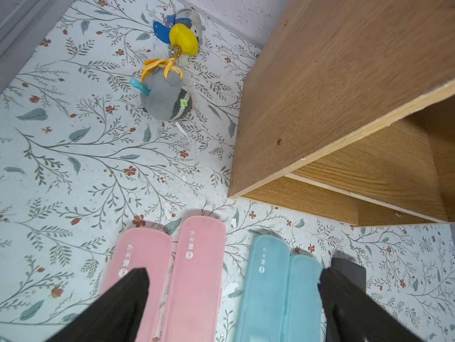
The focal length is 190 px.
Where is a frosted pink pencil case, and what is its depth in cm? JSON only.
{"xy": [192, 305], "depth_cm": 28.4}
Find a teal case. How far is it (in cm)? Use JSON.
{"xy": [264, 290], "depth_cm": 32.4}
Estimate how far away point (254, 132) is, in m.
0.304
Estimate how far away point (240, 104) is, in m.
0.422
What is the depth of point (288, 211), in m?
0.391
